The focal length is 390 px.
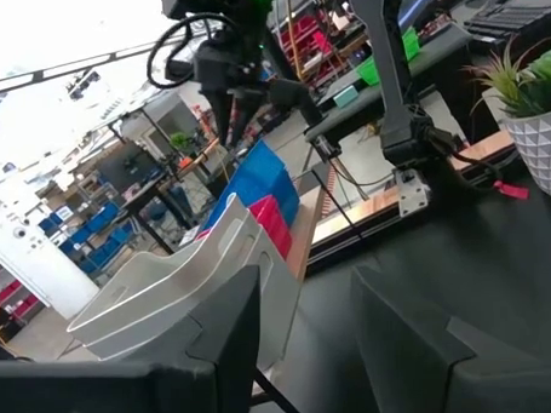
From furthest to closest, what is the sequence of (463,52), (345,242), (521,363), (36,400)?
1. (463,52)
2. (345,242)
3. (521,363)
4. (36,400)

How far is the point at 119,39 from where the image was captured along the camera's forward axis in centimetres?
400.0

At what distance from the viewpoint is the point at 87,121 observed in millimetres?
4301

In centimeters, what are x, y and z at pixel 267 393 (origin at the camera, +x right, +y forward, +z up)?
(-0.7, 32.8, -15.8)

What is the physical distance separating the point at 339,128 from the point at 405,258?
0.534 m

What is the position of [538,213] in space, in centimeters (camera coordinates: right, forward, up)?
(33.8, 50.4, -0.9)

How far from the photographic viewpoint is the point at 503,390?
0.046 metres

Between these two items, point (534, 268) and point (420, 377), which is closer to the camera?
point (420, 377)

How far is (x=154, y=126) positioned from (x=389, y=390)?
4.777 meters

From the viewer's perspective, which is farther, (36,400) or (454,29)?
(454,29)

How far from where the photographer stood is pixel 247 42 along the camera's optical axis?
0.484 m

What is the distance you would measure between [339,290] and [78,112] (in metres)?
4.405

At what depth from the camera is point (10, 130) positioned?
407.6 centimetres

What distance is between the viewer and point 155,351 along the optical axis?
60 mm

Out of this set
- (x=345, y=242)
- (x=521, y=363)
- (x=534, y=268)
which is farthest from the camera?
(x=345, y=242)

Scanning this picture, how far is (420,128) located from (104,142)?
4429 millimetres

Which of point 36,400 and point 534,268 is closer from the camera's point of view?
point 36,400

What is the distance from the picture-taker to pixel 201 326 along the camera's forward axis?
69mm

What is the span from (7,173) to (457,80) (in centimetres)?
460.9

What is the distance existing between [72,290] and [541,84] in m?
4.913

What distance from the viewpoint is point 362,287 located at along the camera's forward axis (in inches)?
3.61

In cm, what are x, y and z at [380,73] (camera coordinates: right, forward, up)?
(16.7, 62.4, 21.1)

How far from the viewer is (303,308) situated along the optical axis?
677 millimetres
